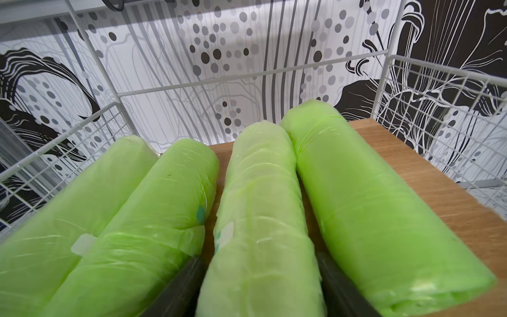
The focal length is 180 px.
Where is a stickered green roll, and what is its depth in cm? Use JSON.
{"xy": [150, 239], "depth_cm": 8.5}
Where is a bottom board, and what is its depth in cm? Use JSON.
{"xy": [423, 180], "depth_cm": 14.2}
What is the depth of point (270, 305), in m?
0.06
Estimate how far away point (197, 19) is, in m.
0.27
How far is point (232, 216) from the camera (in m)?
0.08
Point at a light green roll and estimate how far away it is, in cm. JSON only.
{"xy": [409, 264], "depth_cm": 6.4}
